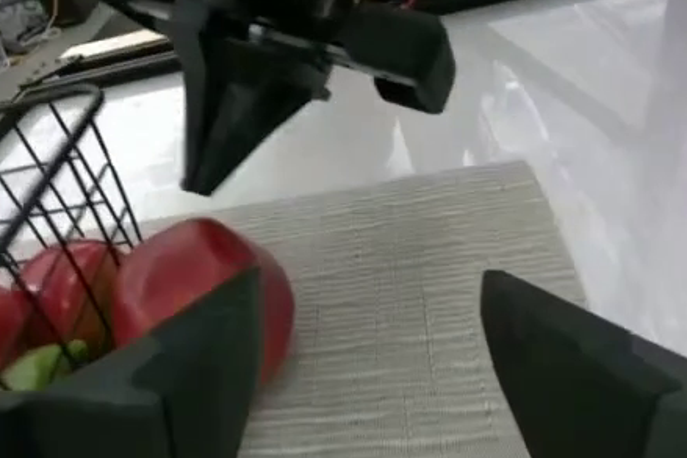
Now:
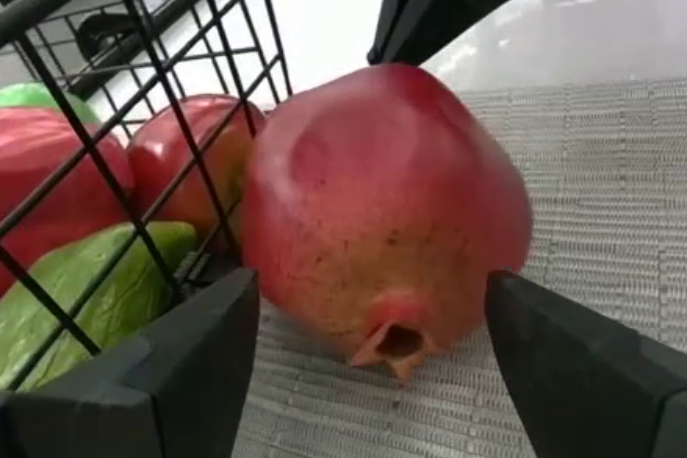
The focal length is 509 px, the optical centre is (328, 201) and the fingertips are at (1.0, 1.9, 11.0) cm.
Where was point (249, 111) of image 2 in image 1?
[114, 252]
